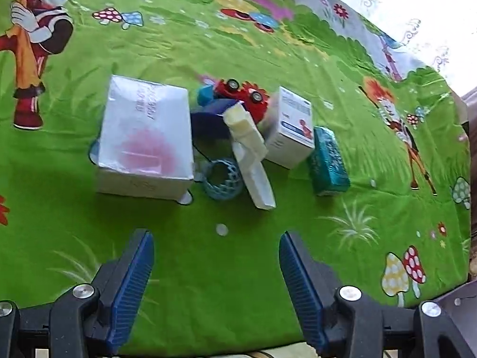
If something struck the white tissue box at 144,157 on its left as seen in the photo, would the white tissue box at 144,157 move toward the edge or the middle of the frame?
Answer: the middle
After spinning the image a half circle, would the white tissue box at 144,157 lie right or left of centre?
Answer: right
